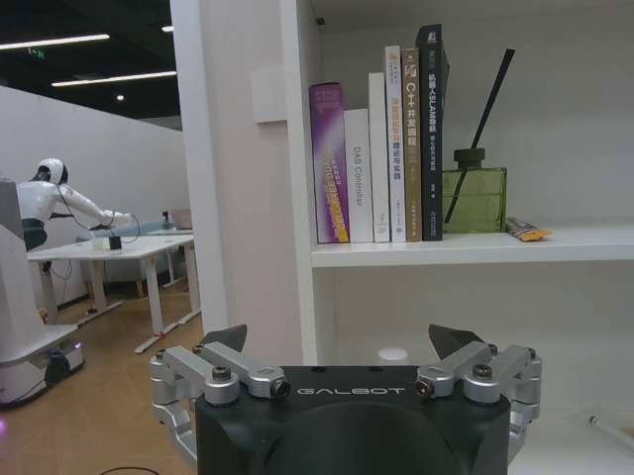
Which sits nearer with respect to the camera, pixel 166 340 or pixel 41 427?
pixel 41 427

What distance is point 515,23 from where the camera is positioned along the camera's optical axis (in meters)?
0.603

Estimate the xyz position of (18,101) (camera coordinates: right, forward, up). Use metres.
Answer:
(-2.635, 3.403, 1.252)

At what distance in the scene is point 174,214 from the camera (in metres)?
4.502

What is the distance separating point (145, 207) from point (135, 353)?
2.580m

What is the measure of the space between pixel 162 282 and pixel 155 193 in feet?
4.280

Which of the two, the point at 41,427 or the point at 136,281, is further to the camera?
the point at 136,281

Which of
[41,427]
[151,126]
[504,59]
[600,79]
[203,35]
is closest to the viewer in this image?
[504,59]

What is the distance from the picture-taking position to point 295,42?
1.399ft

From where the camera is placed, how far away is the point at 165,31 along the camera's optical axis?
16.599ft

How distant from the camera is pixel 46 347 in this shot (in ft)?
7.512

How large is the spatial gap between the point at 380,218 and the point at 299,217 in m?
0.110

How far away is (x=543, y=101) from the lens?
61.7 centimetres

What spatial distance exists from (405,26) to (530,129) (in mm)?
262

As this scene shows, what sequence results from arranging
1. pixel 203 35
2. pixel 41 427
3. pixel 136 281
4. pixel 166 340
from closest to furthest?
pixel 203 35
pixel 41 427
pixel 166 340
pixel 136 281

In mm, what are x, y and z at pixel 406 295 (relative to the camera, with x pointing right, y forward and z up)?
(161, 700, -94)

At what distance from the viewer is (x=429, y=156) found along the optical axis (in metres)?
0.477

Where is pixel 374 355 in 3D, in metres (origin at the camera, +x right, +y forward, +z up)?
(0.108, 0.726, -0.211)

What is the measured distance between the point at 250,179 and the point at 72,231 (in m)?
3.844

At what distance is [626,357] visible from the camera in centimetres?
66.4

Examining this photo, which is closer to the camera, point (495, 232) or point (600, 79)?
point (495, 232)

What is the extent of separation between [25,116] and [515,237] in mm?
4276

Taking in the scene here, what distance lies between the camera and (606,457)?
575mm
